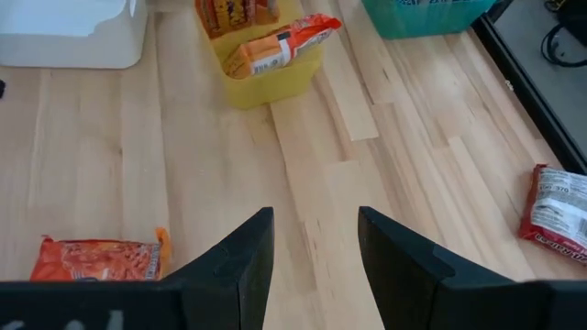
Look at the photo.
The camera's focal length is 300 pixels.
The TCP must translate sideways to align with the orange-edged packet @ <93, 259>, by 18 centimeters to the left.
In the pointing direction, the distance still to close between the jaws and the translucent yellow plastic bin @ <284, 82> is 28 centimeters.
The orange-edged packet @ <93, 259> has a depth from the camera of 26 centimeters.
